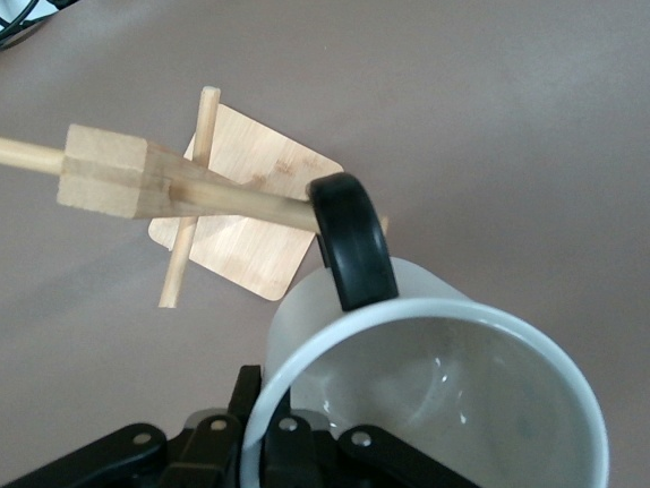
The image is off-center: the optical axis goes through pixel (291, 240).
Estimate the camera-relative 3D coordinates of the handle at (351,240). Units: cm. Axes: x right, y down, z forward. (1.6, 0.0, 11.8)
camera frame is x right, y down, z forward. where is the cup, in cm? (5.5, 5.3, 19.2)
